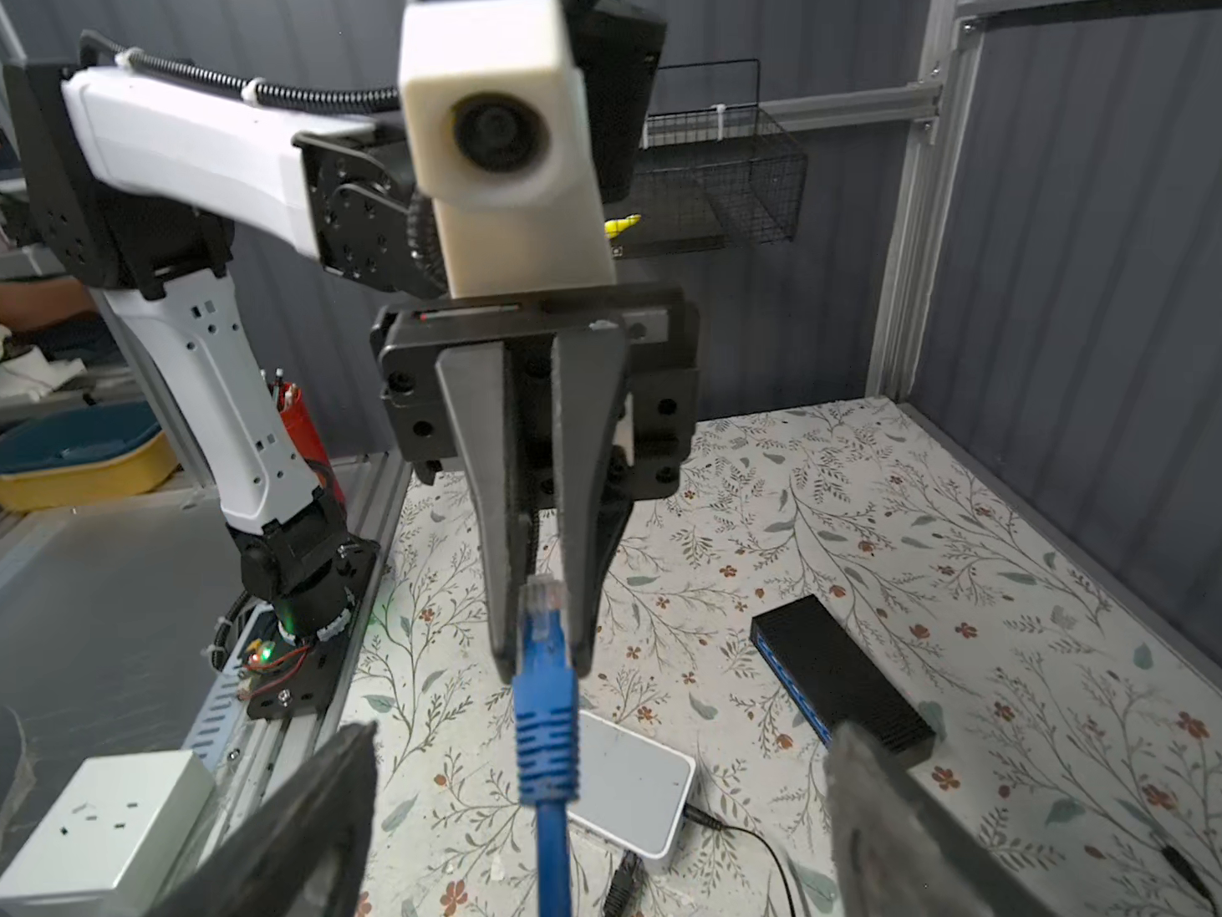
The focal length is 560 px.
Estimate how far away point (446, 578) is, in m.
0.61
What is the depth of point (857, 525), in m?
0.63
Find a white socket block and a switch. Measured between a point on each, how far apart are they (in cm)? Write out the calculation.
White socket block: pixel (107, 831), depth ≈ 38.3 cm
Switch: pixel (841, 682), depth ≈ 44.5 cm
Offset across the image ≈ 53.0 cm
Depth offset = 44.5 − 38.3 = 6.2 cm
Straight-line distance = √(offset across the image² + depth offset²) = √(53.0² + 6.2²) = 53.4 cm
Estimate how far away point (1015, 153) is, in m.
0.62
